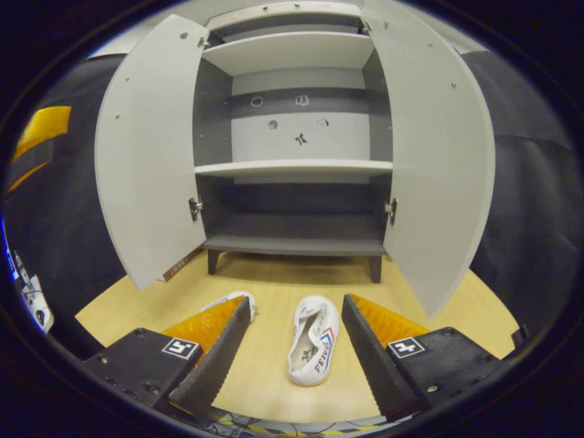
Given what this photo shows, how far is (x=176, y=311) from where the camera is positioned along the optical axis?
349 millimetres

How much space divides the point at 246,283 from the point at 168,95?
555 millimetres

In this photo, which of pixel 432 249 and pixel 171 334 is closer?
pixel 171 334

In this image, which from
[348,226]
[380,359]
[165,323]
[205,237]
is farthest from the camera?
[348,226]

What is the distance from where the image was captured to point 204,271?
52.4cm

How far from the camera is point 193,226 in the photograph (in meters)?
0.421

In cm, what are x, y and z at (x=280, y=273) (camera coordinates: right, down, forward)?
(-3.1, 17.1, 52.1)

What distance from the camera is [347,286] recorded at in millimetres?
452

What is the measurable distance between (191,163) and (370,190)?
0.533 metres

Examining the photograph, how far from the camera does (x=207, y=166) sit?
1.371 feet

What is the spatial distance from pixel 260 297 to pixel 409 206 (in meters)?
0.389

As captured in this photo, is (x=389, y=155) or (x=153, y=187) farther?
(x=389, y=155)

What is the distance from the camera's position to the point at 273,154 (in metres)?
0.649

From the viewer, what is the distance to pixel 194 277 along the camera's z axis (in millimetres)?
490

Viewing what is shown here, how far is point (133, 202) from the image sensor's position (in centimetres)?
24.3

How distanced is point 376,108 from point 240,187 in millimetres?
554

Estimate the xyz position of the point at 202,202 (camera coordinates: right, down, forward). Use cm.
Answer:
(-23.1, -5.0, 46.8)

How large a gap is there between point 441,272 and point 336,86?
0.691 metres

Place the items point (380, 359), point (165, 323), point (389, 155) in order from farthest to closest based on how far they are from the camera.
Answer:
1. point (389, 155)
2. point (165, 323)
3. point (380, 359)

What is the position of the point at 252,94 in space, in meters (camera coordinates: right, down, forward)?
(-0.143, -0.521, 0.568)

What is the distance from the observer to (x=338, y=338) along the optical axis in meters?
0.295

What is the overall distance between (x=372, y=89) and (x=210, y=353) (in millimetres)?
697

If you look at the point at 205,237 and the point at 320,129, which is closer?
the point at 205,237
